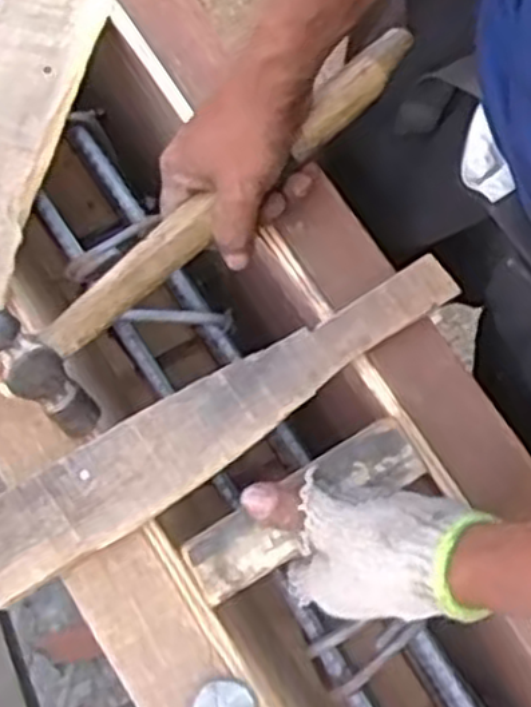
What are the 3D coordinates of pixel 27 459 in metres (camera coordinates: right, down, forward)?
(-0.149, 0.065, 0.599)

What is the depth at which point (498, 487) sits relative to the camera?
1.876 feet

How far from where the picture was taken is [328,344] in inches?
22.85

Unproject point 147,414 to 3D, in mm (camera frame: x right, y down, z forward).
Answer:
(-72, 37, 578)

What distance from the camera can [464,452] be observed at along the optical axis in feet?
1.916

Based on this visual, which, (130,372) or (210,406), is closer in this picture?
(210,406)

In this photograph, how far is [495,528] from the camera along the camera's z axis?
490 millimetres

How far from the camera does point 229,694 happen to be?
0.557 meters

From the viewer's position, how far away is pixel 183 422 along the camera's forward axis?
576mm

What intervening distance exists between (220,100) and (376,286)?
158 mm

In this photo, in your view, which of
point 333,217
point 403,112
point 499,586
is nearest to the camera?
point 499,586

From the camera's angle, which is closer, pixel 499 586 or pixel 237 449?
pixel 499 586

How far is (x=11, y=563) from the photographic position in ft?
1.860

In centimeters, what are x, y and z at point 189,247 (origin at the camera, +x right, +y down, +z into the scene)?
(-4.6, -6.4, 56.5)

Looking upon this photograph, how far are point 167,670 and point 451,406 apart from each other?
0.763 feet

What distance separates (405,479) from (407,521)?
52mm

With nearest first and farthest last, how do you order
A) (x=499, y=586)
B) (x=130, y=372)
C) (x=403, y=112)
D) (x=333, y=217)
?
(x=499, y=586)
(x=403, y=112)
(x=333, y=217)
(x=130, y=372)

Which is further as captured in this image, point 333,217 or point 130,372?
point 130,372

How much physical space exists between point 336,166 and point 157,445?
0.802 feet

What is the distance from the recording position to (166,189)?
0.572m

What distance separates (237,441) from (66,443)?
11.0cm

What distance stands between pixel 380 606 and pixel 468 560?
68 millimetres

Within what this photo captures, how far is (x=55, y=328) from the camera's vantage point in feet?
1.824
